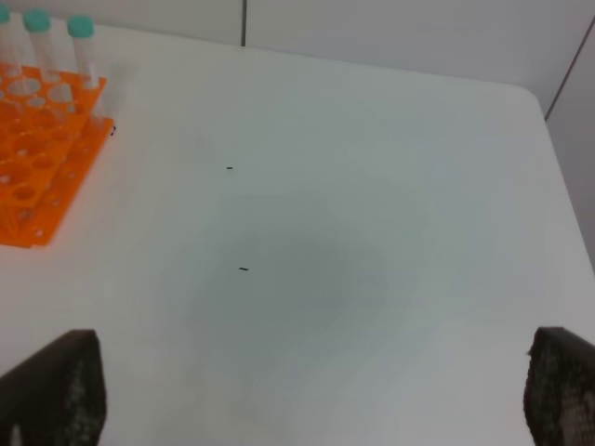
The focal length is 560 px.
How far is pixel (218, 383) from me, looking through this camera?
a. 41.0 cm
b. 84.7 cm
a
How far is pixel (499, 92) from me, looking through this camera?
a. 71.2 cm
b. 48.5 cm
a
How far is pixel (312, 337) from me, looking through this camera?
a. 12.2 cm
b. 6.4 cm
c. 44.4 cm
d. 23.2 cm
c
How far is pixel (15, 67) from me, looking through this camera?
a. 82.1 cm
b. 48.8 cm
b
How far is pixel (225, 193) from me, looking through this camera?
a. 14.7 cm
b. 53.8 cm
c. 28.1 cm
b
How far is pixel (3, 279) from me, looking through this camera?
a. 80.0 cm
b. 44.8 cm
b
